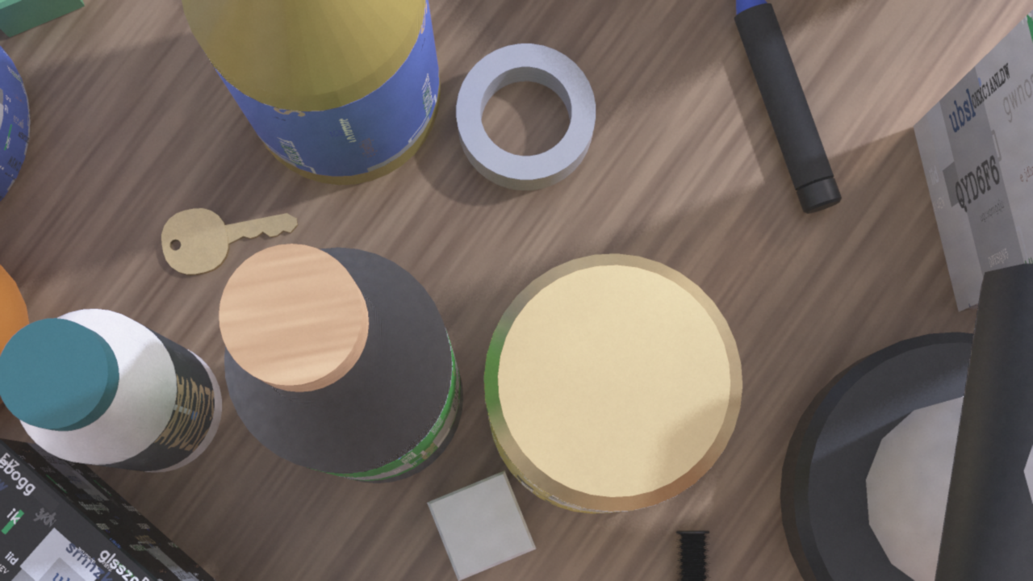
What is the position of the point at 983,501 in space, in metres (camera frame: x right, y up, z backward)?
(0.107, -0.048, -0.373)

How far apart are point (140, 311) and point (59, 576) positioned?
120 mm

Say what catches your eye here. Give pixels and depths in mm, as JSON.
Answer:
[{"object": "cube", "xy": [481, 525], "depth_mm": 537}]

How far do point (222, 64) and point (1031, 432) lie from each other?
0.786 ft

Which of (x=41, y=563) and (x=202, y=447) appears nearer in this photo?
(x=41, y=563)

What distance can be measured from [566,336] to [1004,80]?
15.3cm

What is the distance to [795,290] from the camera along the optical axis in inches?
22.68

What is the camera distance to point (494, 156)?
56.3 cm

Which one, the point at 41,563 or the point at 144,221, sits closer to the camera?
the point at 41,563

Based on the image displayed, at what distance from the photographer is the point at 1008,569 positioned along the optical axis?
1.190ft

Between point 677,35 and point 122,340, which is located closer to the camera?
point 122,340

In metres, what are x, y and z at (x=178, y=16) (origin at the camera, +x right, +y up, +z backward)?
(-0.122, 0.099, -0.589)

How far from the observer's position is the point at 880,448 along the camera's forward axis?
53.1cm

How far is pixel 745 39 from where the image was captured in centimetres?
57.9

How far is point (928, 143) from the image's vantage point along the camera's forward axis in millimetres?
570

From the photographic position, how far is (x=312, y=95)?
460 mm

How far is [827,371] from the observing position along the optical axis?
57.2cm

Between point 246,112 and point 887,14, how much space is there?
237 mm
